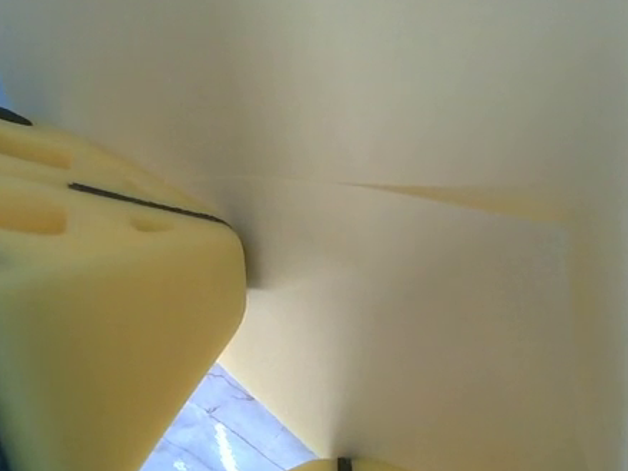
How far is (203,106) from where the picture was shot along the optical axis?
0.246 ft

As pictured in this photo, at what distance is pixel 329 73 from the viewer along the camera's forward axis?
0.206 ft

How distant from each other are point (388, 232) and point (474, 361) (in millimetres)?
19

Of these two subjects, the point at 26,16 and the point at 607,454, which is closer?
the point at 607,454

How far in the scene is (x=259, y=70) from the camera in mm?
68

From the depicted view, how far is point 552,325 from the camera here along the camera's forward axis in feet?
0.198

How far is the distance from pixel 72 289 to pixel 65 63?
4.9 cm

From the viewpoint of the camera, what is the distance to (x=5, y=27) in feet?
0.296

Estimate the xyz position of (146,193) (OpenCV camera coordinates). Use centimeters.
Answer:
(-2.3, -0.6, 7.9)

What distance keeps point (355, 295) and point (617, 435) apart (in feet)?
0.116

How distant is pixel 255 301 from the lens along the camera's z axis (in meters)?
0.086

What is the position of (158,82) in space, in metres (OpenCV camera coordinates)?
(-0.021, -0.020, 0.077)

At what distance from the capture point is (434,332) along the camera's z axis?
6.9cm

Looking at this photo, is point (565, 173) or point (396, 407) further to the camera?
point (396, 407)

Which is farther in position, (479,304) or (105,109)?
(105,109)

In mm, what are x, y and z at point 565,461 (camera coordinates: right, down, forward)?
(31, 28, 66)

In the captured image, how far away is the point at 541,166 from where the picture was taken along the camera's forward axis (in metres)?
0.054

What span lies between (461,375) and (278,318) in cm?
2.9

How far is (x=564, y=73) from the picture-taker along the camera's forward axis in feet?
0.164

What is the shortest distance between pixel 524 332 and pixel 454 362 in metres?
0.011
